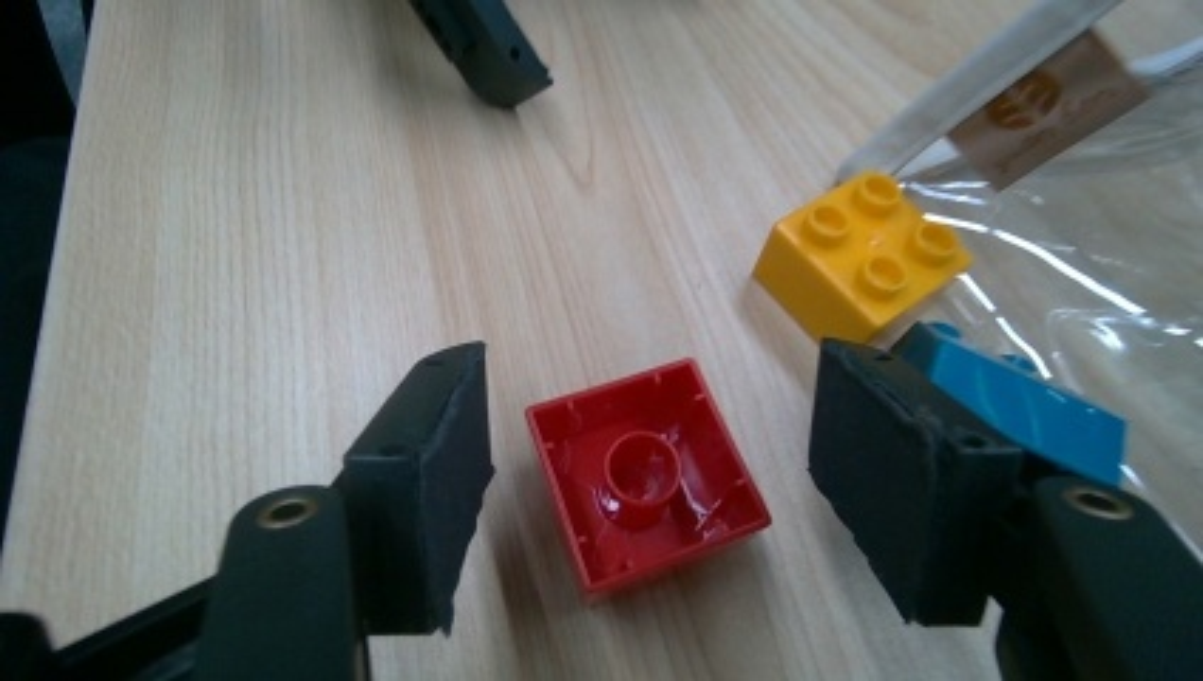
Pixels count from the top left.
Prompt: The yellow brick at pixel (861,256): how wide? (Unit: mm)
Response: 35 mm.

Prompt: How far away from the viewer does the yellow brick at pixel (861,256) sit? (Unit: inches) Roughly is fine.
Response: 5 in.

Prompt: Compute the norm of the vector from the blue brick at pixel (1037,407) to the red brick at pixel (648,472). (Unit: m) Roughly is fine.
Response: 0.07 m.

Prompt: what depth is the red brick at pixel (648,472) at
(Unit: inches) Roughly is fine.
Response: 4 in.

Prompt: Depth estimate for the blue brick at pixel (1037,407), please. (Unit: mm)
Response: 101 mm.

